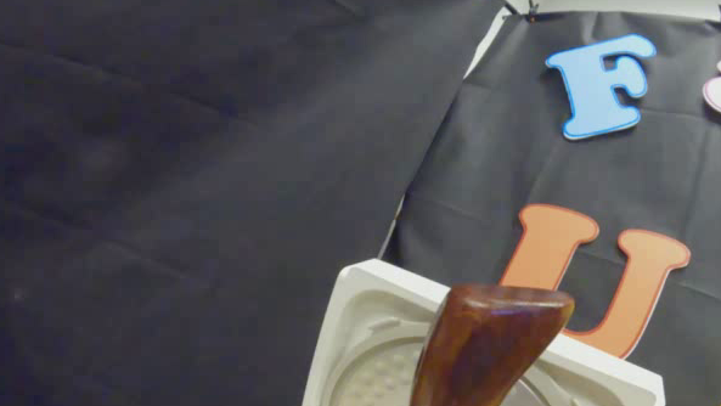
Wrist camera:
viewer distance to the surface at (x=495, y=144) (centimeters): 77.0
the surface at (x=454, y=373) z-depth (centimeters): 7.8
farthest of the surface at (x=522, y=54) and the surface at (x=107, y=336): surface at (x=522, y=54)
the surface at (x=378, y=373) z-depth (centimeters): 22.3
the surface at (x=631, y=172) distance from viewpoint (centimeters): 58.5
